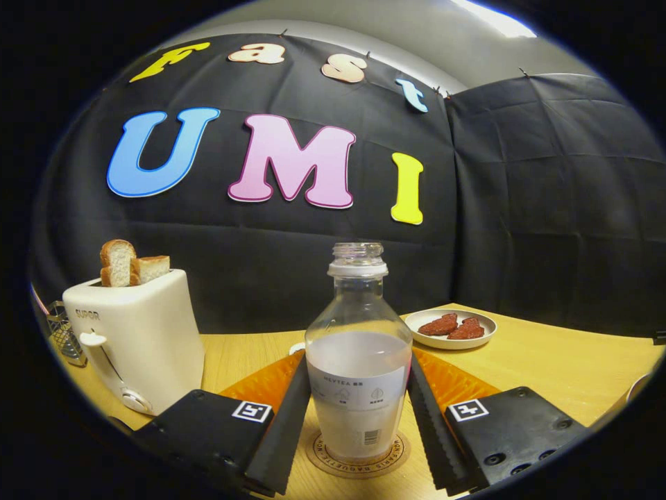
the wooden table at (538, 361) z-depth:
20.7 cm
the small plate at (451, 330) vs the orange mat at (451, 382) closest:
the orange mat
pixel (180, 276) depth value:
24.1 cm
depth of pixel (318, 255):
58.7 cm
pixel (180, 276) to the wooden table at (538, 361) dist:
54.9 cm
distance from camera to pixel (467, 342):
30.9 cm
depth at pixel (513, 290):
74.6 cm
